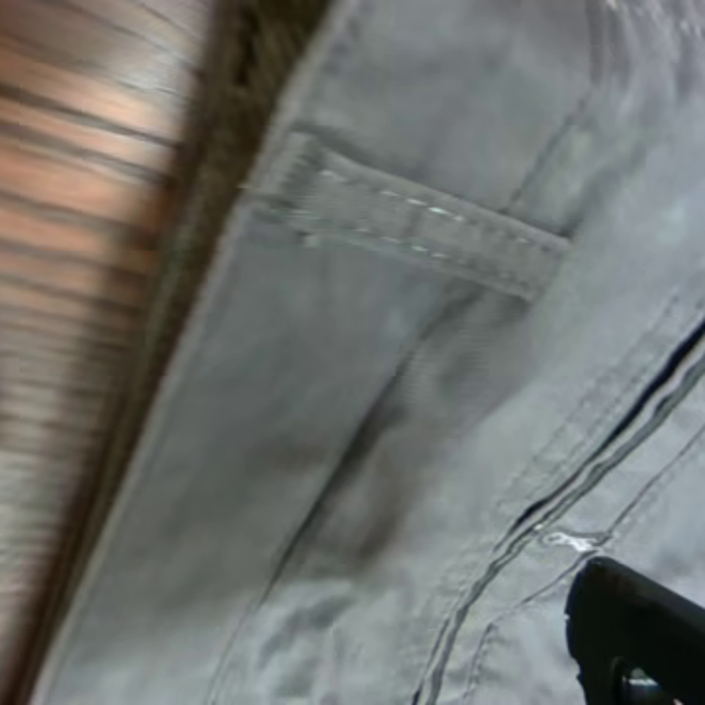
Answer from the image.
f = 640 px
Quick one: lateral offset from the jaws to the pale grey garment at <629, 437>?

Best guess: 0.078 m to the right.

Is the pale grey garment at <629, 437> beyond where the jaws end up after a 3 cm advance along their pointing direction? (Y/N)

Y

